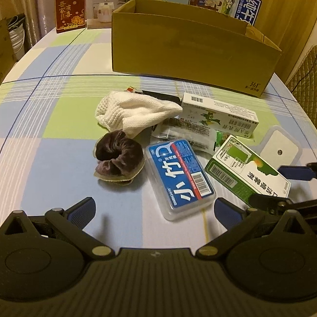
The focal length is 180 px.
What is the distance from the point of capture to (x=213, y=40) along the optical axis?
260 millimetres

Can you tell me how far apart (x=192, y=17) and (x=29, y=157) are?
0.496 m

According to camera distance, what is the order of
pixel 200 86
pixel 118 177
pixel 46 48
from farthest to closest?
pixel 46 48 → pixel 200 86 → pixel 118 177

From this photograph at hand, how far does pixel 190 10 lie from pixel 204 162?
1.360ft

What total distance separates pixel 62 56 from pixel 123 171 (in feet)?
1.264

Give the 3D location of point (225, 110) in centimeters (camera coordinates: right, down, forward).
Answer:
(9.9, -7.0, 24.9)

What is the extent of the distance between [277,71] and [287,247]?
1.124 metres

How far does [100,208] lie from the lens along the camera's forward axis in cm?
18.5

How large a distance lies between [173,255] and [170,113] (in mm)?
176

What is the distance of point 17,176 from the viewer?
184 millimetres

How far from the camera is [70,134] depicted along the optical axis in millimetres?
235

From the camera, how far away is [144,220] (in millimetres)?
185

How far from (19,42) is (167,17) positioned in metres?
1.423

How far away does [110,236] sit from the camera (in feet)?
0.558

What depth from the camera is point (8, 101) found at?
25.6cm

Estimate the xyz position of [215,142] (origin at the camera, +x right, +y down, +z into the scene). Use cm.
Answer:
(7.7, -2.1, 23.9)

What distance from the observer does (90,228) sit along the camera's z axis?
170 mm

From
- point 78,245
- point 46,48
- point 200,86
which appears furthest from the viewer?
point 46,48

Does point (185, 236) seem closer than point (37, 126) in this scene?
Yes

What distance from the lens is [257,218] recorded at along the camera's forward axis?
0.081 meters

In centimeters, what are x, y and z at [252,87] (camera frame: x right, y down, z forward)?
(20.6, -15.4, 33.6)

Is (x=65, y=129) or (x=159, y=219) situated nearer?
(x=159, y=219)

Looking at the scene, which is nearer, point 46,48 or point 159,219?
point 159,219
